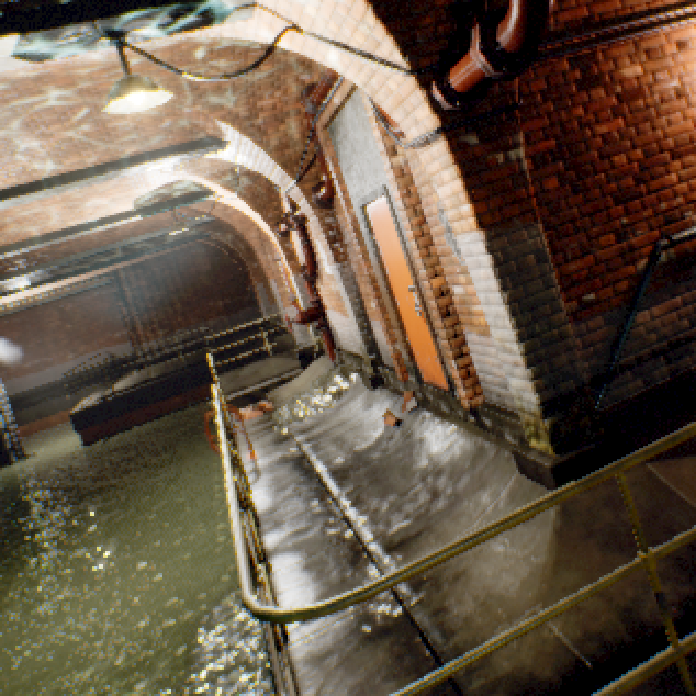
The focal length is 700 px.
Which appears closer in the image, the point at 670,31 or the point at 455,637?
the point at 455,637

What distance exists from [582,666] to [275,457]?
689 cm

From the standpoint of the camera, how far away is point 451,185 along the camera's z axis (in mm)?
4770

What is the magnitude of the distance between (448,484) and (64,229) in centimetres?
1041

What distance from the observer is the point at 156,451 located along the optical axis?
2698 cm

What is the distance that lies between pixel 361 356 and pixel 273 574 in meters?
5.43

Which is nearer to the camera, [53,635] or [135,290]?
[53,635]

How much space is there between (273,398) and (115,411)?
13999 mm

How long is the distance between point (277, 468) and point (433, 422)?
2875 millimetres

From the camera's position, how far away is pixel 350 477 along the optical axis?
7776 millimetres

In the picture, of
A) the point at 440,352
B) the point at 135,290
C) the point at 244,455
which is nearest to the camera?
the point at 440,352

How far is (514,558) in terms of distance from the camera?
15.5 ft

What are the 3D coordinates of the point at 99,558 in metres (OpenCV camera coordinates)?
(-7.98, 6.65, 25.91)

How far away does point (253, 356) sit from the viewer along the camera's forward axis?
22.7 m

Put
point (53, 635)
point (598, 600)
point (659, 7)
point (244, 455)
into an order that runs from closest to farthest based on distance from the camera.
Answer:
point (598, 600)
point (659, 7)
point (244, 455)
point (53, 635)

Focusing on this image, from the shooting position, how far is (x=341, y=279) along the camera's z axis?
9.95 meters

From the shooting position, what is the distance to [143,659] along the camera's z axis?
1885cm

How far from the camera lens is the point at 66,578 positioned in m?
25.8

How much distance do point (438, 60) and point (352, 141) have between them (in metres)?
3.11

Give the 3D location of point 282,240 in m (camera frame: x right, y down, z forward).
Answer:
(-1.31, -2.30, 14.61)

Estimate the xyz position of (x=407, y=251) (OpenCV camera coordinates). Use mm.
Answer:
(602, -975, 6829)

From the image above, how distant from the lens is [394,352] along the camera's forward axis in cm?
858
